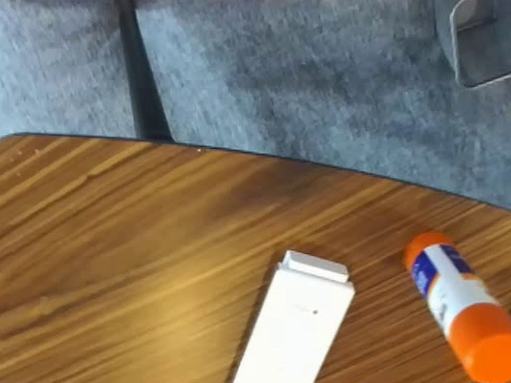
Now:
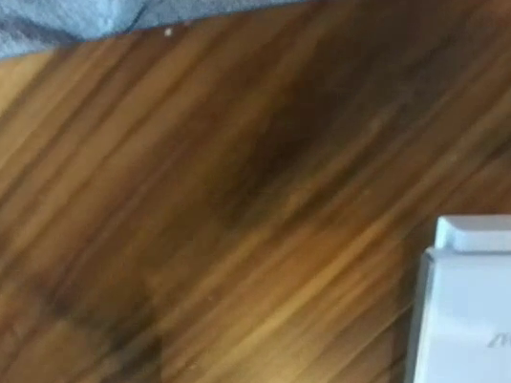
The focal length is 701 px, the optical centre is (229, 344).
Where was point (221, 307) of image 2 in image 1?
[188, 261]
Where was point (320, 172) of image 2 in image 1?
[244, 219]
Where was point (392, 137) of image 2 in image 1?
[276, 214]
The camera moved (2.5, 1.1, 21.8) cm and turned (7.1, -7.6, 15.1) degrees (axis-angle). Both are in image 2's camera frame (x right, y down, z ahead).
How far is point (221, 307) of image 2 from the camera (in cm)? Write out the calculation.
Match in image 1: (188, 261)
Lens distortion: small
With the camera's turn undone = (188, 261) rotated by (-7.1, 7.6, -15.1) degrees = (271, 349)
Parallax in x = 271 - 221 = 50 px
Pixels from centre = 271 - 229 = 42 px
Depth = (focal length × move right - pixels from centre × move ahead) / parallax = (701 × 2.5 - 42 × 21.8) / 50 = (1752.5 - 915.6) / 50 = 836.9 / 50 = 16.7 cm
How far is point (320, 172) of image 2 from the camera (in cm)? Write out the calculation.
Match in image 1: (244, 219)
Lens distortion: small
With the camera's turn undone = (244, 219) rotated by (-7.1, 7.6, -15.1) degrees = (314, 294)
Parallax in y = 294 - 172 = 122 px
Pixels from centre = 294 - 344 = -50 px
Depth = (focal length × move down - pixels from centre × move ahead) / parallax = (701 × 1.1 - (-50) × 21.8) / 122 = (771.1 - (-1090)) / 122 = 1861.1 / 122 = 15.3 cm
